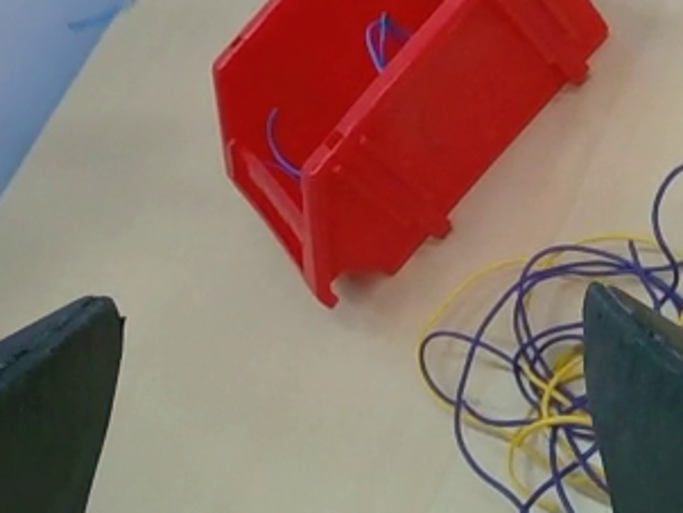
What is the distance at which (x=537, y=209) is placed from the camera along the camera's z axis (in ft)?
1.20

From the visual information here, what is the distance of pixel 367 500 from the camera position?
1.160 ft

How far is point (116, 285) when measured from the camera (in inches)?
21.45

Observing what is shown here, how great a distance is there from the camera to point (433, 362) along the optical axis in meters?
0.36

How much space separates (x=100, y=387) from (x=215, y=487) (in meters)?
0.28

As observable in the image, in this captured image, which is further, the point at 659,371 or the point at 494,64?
the point at 494,64

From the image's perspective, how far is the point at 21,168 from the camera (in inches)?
28.24

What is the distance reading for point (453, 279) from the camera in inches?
14.83

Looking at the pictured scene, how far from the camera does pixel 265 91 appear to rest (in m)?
0.44

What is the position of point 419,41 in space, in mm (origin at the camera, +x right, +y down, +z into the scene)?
(30, -82, 336)

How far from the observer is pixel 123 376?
0.50 meters

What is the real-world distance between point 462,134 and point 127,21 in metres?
0.44

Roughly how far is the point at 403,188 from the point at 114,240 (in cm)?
26.5

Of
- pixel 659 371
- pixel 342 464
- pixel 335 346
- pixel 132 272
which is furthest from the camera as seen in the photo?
pixel 132 272

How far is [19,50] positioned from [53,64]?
3.1cm

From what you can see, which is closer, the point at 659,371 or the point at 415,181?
the point at 659,371

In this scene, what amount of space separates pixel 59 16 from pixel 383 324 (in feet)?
1.69

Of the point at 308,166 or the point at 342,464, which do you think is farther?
the point at 342,464

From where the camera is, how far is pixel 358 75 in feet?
1.49

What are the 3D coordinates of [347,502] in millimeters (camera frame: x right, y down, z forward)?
(3, 97, 360)

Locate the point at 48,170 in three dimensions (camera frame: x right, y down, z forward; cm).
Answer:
(-22.1, -6.6, 68.3)

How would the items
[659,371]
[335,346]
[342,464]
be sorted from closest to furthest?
1. [659,371]
2. [342,464]
3. [335,346]

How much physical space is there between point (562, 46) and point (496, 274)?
0.10 m
